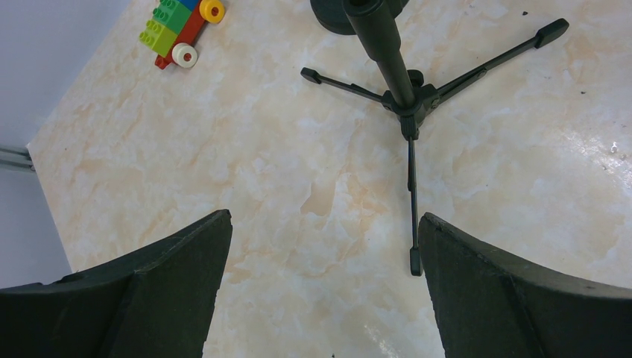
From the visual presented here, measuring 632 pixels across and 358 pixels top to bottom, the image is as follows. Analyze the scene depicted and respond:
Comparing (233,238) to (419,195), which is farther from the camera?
(233,238)

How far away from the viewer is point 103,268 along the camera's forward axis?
0.083m

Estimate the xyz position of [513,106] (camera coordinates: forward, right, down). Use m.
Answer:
(0.244, 0.147, -0.056)

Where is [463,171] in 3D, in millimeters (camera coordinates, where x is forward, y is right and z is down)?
(251, 111, -6)

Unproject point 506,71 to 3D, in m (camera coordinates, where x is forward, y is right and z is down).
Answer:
(0.251, 0.145, -0.084)

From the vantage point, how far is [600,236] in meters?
0.209

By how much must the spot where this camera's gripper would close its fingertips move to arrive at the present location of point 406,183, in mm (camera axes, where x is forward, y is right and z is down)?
(118, 71, -16)

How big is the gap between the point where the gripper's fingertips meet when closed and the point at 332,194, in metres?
0.145

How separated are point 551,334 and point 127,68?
1.809ft

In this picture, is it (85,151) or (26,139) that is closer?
(85,151)

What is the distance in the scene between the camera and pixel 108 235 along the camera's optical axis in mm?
414

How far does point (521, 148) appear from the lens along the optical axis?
23.7cm

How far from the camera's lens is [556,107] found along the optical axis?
0.761 feet

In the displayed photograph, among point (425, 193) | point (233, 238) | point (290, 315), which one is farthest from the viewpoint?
point (233, 238)

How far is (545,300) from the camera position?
0.064 metres

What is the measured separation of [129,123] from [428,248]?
1.460ft

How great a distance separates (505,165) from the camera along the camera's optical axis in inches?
9.41

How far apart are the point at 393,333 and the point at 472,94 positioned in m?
0.200

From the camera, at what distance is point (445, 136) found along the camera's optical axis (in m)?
0.261

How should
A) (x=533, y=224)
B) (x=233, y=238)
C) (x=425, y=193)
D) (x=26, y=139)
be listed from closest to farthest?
(x=533, y=224)
(x=425, y=193)
(x=233, y=238)
(x=26, y=139)

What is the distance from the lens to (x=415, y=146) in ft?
0.885

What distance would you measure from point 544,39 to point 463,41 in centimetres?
5.8

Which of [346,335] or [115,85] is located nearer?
[346,335]

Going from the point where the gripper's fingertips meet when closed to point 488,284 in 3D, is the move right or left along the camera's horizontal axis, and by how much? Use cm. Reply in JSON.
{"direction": "right", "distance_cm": 4.5}

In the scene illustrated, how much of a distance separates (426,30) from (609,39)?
129 millimetres

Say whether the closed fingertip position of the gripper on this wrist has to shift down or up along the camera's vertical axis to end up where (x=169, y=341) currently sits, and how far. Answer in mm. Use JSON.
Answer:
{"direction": "down", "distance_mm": 28}

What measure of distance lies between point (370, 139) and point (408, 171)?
45 mm
